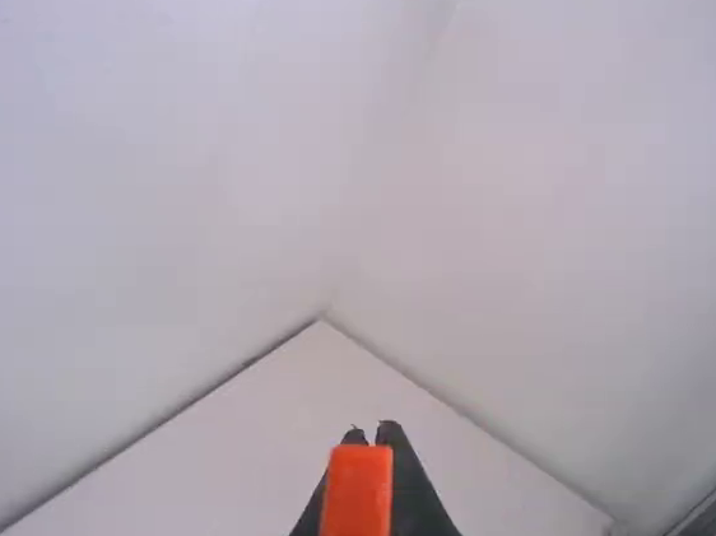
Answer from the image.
Measure the straight-line distance from the point at (260, 194) to the point at (43, 481).
[1] 0.80 m
[2] 0.42 m
2

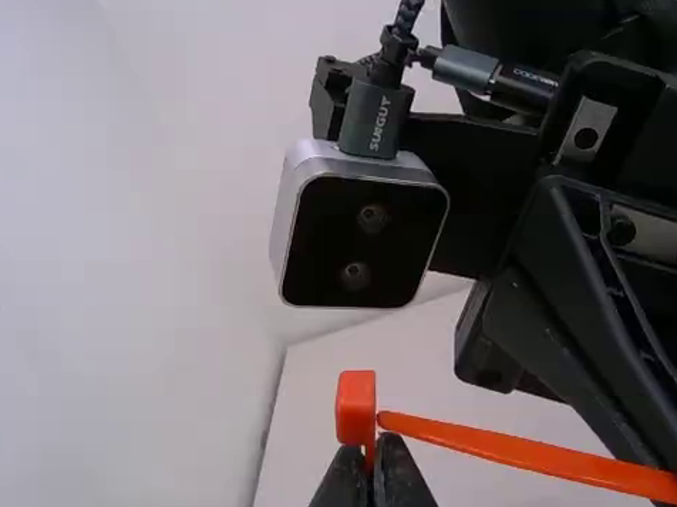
Measure the straight-line distance from the point at (40, 408) to the point at (199, 333).
[1] 0.65 m
[2] 0.31 m
2

